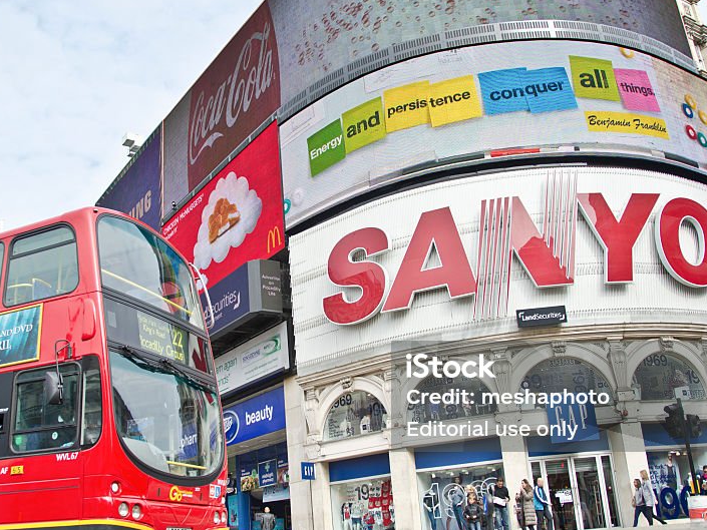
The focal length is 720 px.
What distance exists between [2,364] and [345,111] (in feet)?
68.9

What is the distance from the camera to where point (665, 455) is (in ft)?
75.8

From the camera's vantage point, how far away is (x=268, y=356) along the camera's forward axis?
95.1ft

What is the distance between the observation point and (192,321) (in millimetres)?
10808

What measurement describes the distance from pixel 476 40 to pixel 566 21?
11.8 ft

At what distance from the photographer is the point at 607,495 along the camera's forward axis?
22.5 meters

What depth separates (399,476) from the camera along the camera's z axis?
23.5 m

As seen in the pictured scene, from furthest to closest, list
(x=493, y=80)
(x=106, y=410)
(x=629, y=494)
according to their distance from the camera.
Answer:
(x=493, y=80)
(x=629, y=494)
(x=106, y=410)

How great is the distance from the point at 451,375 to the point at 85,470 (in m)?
16.7

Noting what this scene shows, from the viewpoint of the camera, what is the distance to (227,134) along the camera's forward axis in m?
34.6

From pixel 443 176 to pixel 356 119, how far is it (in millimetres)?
4394

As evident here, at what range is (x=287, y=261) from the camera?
2957 centimetres

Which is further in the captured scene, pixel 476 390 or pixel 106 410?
pixel 476 390

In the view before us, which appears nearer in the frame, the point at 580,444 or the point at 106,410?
the point at 106,410

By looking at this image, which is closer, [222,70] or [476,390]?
[476,390]

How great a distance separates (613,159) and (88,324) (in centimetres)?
2159

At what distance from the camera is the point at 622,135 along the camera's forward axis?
86.8 ft

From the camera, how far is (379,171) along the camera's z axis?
26666mm

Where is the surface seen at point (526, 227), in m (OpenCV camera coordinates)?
(5.68, -1.21, 24.35)

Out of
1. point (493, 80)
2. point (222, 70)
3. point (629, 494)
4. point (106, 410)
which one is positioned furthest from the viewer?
point (222, 70)

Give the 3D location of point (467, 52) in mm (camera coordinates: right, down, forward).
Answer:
(4225, -7935, 27569)

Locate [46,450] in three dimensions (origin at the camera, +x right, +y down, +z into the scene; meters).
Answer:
(-3.77, 2.28, 8.50)

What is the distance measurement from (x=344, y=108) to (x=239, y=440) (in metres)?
14.4
